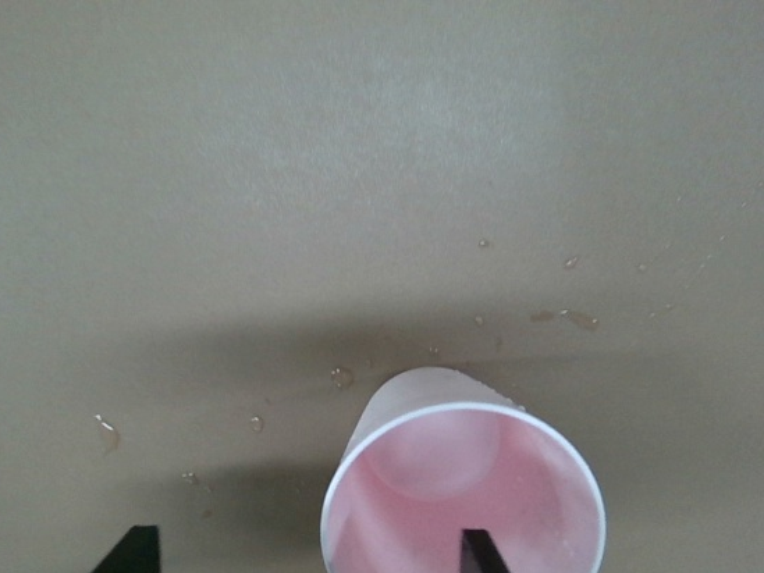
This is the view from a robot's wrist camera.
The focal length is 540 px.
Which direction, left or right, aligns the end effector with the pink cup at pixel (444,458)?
The answer is right.

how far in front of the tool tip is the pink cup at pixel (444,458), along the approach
Close to 0.063 m.

